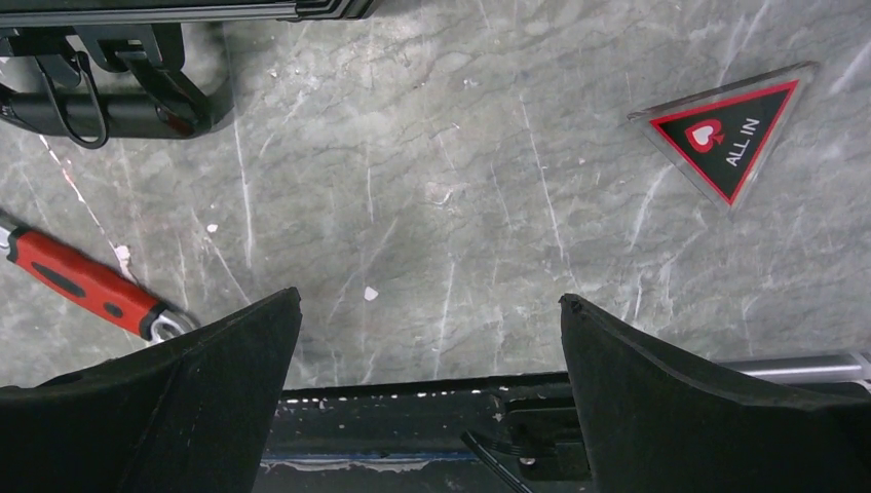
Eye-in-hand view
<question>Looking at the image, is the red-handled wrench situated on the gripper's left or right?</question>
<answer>From what I can see, left.</answer>
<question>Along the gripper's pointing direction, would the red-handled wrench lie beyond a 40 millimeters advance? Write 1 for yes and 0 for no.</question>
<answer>1</answer>
